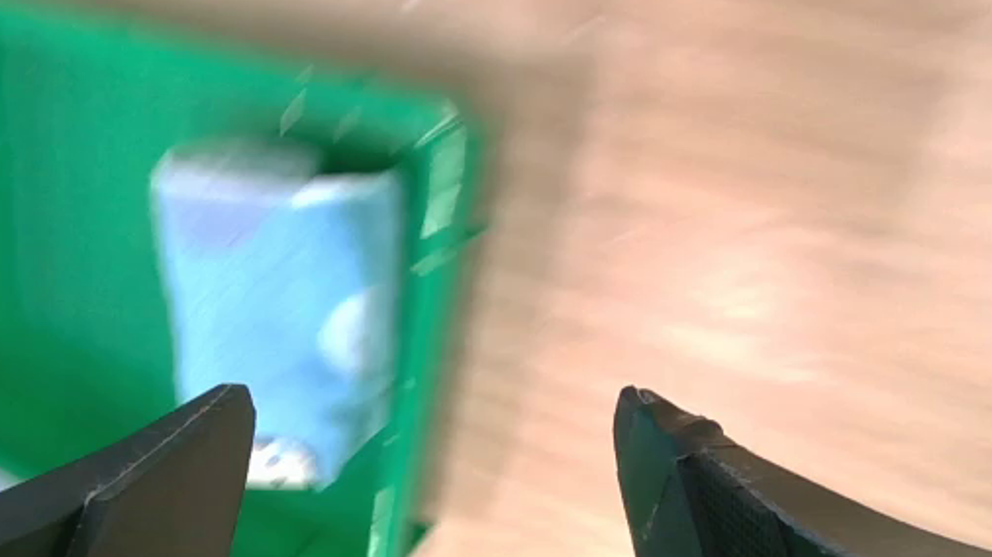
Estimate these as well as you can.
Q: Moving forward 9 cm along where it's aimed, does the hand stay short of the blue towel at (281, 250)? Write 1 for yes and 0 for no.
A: 1
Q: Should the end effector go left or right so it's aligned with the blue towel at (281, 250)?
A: left
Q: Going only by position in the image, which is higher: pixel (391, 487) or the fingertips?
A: the fingertips
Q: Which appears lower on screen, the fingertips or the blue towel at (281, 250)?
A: the fingertips
